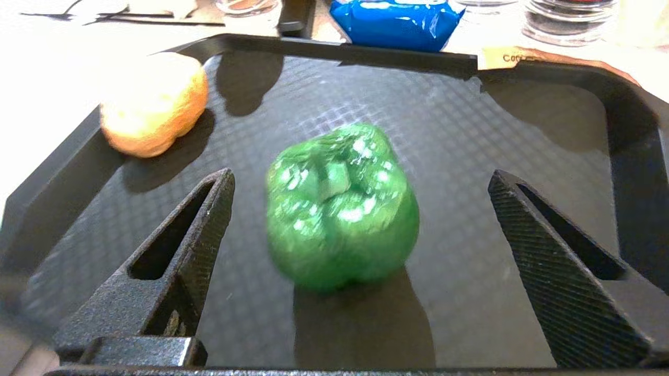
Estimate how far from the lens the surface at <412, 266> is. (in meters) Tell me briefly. The depth of the surface at <412, 266> is 0.196 meters.
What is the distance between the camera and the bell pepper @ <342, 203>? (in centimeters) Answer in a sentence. Relative to the camera, the bell pepper @ <342, 203> sits at a depth of 14.1 centimeters.
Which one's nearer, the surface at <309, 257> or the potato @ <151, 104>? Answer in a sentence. In this photo, of the surface at <309, 257> and the potato @ <151, 104>, the one closer to the camera is the surface at <309, 257>.
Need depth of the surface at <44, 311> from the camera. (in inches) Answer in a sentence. In camera coordinates, the surface at <44, 311> has a depth of 8.2 inches.
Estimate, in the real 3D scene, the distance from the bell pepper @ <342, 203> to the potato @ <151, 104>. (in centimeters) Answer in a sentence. The potato @ <151, 104> lies at a distance from the bell pepper @ <342, 203> of about 19.6 centimeters.
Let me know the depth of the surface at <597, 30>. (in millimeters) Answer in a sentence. The range from the camera to the surface at <597, 30> is 268 millimeters.
